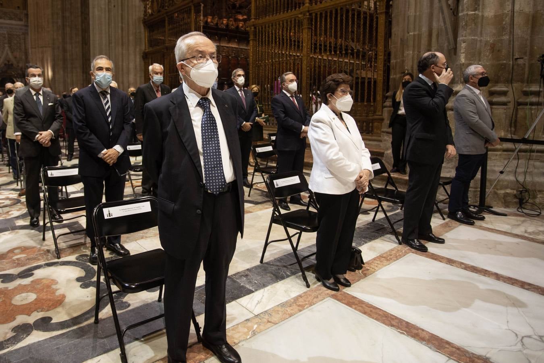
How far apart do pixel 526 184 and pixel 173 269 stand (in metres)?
5.55

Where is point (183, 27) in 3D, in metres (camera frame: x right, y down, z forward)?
(-2.58, -4.51, 12.00)

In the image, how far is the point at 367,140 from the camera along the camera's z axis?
8.78 metres

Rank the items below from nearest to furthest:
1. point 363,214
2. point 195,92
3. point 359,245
point 195,92 < point 359,245 < point 363,214

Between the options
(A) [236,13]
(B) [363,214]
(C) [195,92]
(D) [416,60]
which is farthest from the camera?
(A) [236,13]

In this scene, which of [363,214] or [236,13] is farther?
[236,13]

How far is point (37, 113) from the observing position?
15.9 feet

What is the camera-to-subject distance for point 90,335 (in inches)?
103

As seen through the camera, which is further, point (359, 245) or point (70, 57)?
point (70, 57)

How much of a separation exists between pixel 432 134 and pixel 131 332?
10.5ft

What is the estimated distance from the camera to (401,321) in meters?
2.82

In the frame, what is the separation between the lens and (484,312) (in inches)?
118

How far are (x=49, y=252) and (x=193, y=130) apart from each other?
2901 mm

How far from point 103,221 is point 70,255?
1627 mm

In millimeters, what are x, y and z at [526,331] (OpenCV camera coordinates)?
(1719, 1012, 2758)

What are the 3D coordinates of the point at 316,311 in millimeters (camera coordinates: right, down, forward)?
(320, 931, 2939)

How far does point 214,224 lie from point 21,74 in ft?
72.1

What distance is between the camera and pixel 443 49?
21.2 ft

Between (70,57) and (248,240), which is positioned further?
(70,57)

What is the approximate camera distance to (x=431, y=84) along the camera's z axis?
13.2 feet

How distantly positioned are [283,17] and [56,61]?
13801mm

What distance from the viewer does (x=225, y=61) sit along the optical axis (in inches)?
516

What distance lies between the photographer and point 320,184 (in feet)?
10.4
